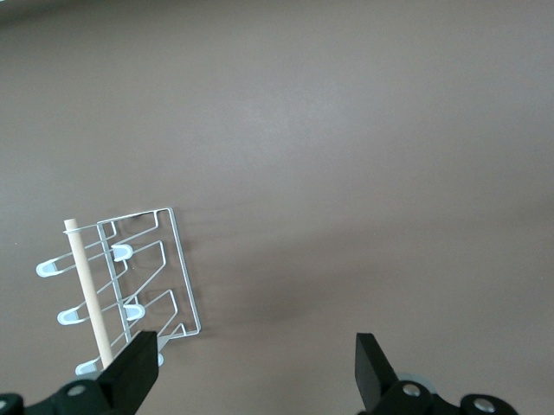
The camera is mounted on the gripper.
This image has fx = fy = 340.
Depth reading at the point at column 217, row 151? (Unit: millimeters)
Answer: The depth is 552 millimetres.
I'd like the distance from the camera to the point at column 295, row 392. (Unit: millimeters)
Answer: I'd estimate 600 millimetres.
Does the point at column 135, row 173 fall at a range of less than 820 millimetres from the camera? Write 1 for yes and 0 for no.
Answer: 1
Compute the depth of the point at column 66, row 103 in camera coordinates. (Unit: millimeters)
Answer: 553 millimetres or so.
